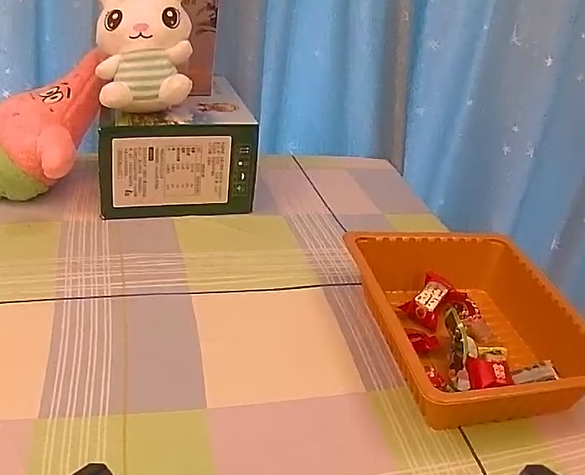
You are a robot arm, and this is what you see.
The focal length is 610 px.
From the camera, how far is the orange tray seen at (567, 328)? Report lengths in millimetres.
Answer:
579mm
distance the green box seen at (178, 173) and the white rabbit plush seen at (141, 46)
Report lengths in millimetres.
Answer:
171mm
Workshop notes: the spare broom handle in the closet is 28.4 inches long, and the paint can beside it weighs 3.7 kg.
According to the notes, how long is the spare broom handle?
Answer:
The notes say the spare broom handle is 28.4 inches long.
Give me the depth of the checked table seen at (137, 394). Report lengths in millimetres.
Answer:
512mm
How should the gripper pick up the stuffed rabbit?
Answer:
Grip it gently around its soft body and lift it straight up.
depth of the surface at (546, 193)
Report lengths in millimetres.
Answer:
1154mm
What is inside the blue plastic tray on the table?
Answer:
The tray is orange; it holds small wrapped items.
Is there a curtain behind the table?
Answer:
Yes, a blue one.
